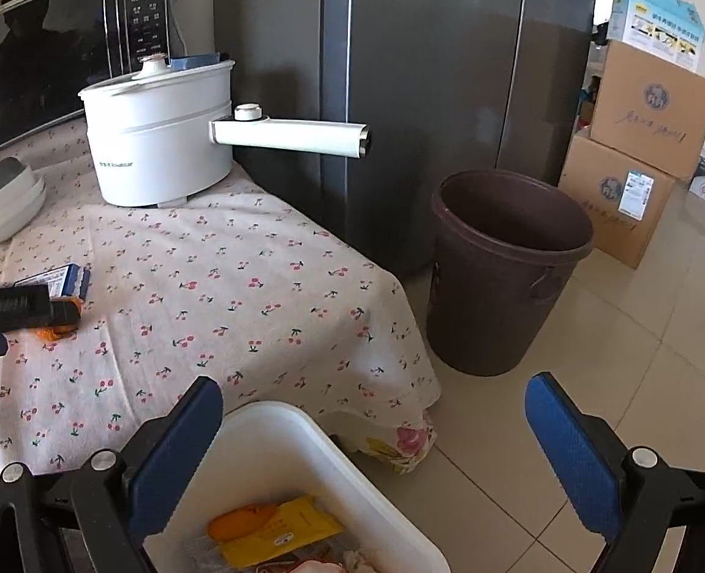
more distant: the spot at pixel (x=650, y=179) or the spot at pixel (x=470, y=427): The spot at pixel (x=650, y=179)
closer: the spot at pixel (x=262, y=216) or the spot at pixel (x=626, y=469): The spot at pixel (x=626, y=469)
camera-to-spot at pixel (x=256, y=328) distance: 29.2 centimetres
depth reading for the spot at pixel (x=457, y=512): 45.0 centimetres
distance from camera to the spot at pixel (x=684, y=319): 72.2 centimetres
